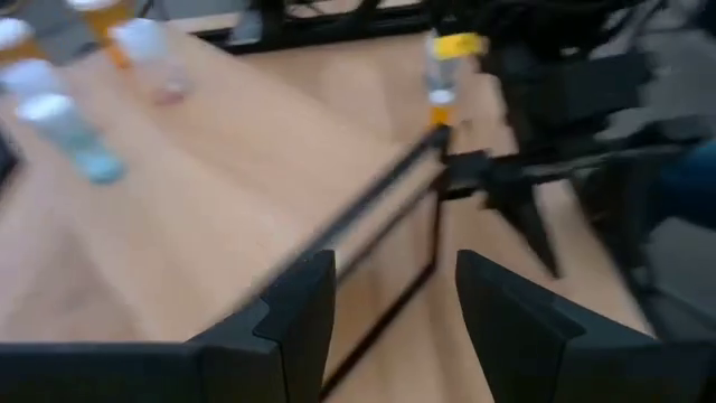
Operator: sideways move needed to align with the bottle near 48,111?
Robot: 0.201 metres to the left
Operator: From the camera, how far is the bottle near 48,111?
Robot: 0.218 metres
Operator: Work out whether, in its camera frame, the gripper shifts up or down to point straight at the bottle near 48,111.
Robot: up
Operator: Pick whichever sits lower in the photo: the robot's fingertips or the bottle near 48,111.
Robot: the robot's fingertips
